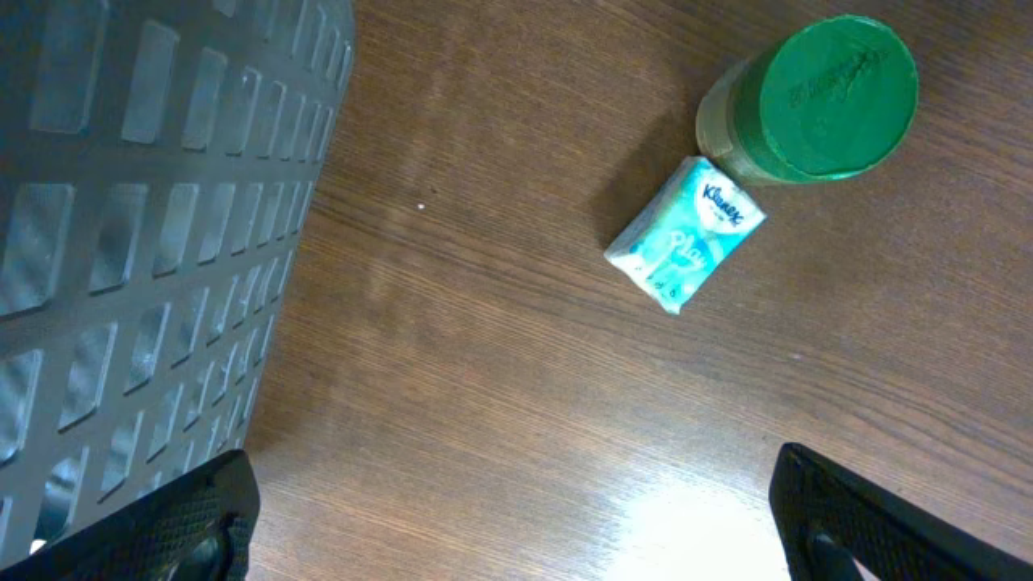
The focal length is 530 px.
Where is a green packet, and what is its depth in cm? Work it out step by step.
Pixel: (701, 217)
Edge pixels: (640, 285), (731, 181)
Size in the image = √((731 - 640)² + (285 - 181)²) = 138 px
Real size ≈ 7.3 cm
Depth = focal length × real size / size in the image = 530 × 7.3 / 138 = 28.0 cm
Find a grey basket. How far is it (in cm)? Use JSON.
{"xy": [170, 99], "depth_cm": 12.1}
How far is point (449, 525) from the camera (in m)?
0.346
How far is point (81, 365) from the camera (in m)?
0.122
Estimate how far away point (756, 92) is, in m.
0.219
